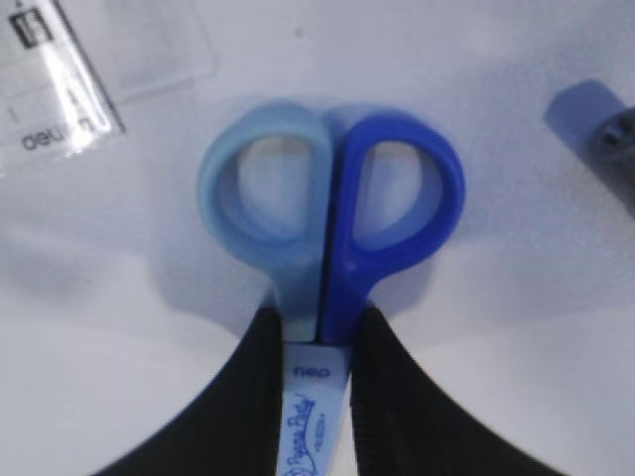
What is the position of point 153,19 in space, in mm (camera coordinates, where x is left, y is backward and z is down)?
(28, -84, -34)

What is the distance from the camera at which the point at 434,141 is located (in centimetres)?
9.2

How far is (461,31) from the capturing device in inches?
3.36

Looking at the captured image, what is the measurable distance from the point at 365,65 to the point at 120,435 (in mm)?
124

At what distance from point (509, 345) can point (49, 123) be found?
4.47 inches

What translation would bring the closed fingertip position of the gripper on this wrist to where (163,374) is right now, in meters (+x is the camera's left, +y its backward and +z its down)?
(0.040, -0.008, 0.015)

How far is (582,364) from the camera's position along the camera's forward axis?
0.13m

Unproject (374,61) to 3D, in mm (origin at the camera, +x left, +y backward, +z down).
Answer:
(-10, -88, -28)

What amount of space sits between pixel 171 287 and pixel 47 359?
0.138ft

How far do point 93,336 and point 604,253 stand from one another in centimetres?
12.3

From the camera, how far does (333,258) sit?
0.10m

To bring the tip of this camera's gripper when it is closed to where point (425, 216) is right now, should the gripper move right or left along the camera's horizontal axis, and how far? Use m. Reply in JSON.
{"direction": "right", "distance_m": 0.024}

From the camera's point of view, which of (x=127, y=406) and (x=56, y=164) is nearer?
(x=56, y=164)

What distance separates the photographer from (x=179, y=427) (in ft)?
0.23

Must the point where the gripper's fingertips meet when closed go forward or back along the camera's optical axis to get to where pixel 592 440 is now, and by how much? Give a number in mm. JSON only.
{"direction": "forward", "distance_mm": 25}

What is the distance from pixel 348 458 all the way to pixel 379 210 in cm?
8.9

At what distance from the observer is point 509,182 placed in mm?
101

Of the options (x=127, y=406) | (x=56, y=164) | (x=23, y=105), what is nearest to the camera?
(x=23, y=105)

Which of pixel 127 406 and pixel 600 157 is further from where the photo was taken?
pixel 127 406

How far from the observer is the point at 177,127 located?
0.09m

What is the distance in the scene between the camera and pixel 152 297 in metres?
0.12

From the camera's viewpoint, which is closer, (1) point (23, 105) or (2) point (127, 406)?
(1) point (23, 105)

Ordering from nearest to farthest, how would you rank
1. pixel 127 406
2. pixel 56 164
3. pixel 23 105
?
pixel 23 105, pixel 56 164, pixel 127 406

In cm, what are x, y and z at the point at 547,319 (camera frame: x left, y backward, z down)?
(-5.6, -12.1, 2.5)

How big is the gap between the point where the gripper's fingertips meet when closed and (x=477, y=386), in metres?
0.05

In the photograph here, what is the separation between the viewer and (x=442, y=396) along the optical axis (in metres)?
0.08

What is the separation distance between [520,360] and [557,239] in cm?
3.8
